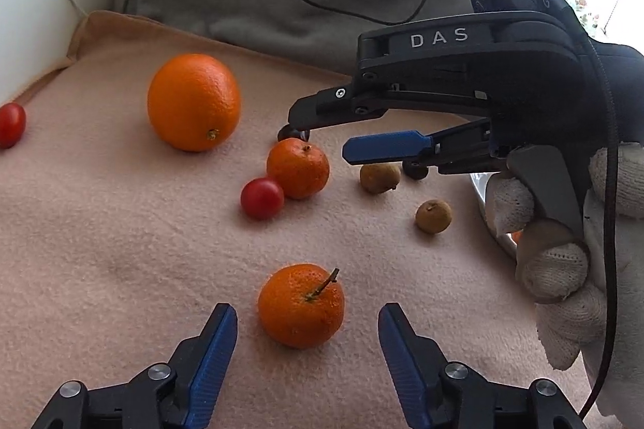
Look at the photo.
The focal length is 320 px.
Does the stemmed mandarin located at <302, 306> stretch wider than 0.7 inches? Yep.
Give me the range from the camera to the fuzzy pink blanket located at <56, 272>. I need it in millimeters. 114
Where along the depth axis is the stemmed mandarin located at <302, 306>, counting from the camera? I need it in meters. 0.121
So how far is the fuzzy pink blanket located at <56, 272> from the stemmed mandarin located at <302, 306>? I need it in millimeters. 117
